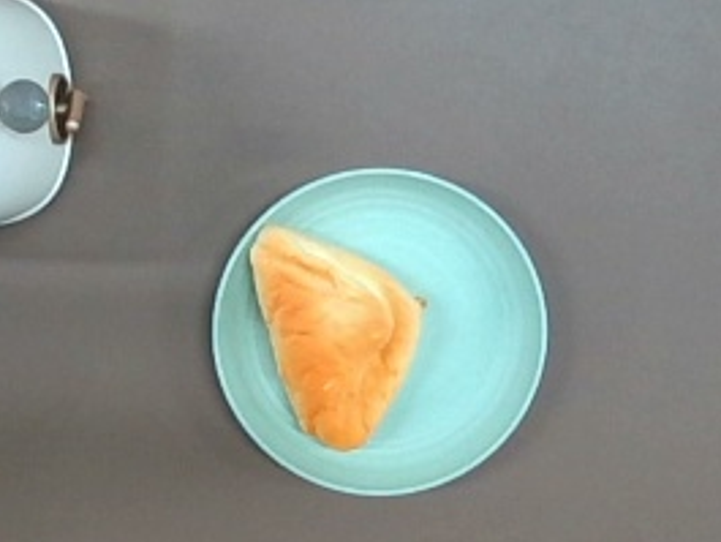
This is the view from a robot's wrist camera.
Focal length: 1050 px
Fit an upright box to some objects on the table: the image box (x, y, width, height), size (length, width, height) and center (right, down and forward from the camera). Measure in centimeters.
light green plate: [212, 169, 335, 327], [19.6, 19.2, 1.5], [1.3, 3.8, 63.8] cm

